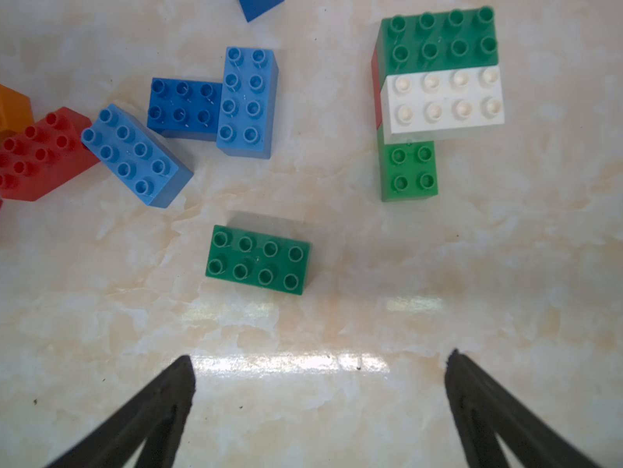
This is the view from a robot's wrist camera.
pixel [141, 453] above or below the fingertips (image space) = below
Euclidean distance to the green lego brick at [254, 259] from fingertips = 9.3 cm
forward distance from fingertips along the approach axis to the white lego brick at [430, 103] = 10.5 cm
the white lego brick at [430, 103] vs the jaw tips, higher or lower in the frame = higher
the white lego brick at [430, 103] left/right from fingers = 6.2 cm to the right
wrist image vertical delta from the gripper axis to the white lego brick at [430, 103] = 8.0 cm up
